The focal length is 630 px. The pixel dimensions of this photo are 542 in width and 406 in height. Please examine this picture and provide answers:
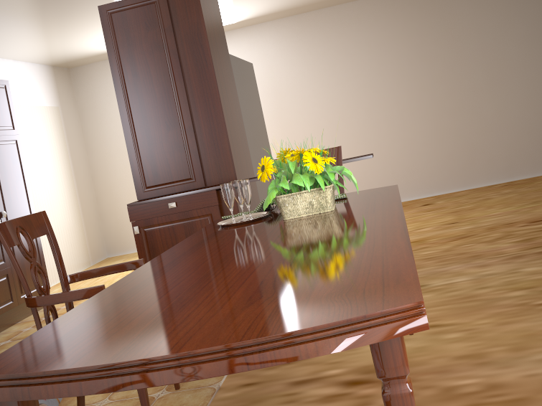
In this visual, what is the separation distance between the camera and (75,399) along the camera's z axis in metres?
3.20

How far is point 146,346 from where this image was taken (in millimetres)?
1007

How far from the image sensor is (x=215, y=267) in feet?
5.02

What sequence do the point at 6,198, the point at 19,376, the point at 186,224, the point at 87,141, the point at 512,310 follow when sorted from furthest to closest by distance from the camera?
the point at 87,141 > the point at 6,198 > the point at 186,224 > the point at 512,310 > the point at 19,376

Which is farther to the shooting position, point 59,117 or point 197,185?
point 59,117

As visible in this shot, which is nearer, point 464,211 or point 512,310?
point 512,310

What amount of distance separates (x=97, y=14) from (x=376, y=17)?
333cm

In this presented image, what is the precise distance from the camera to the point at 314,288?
1128 millimetres

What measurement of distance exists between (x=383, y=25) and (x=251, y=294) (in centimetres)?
664

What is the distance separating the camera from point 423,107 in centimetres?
733

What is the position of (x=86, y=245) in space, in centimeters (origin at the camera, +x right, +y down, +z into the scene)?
(-220, 50, 777)

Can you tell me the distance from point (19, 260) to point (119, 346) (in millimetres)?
4773

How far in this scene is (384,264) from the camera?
3.91 ft

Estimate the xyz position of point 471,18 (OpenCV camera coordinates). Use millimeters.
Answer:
(2325, -2133, 7101)

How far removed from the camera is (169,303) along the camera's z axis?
1.27m

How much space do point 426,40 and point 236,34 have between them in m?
2.29

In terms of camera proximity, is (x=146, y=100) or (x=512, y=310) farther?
(x=146, y=100)

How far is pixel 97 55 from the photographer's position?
24.7ft

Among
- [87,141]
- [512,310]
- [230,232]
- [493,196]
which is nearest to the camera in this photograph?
[230,232]

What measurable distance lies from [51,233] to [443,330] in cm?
180

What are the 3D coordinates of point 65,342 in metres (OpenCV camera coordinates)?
(-0.35, 0.24, 1.14)

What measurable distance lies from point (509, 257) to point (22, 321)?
378 cm

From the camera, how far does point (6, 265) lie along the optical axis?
5248 millimetres
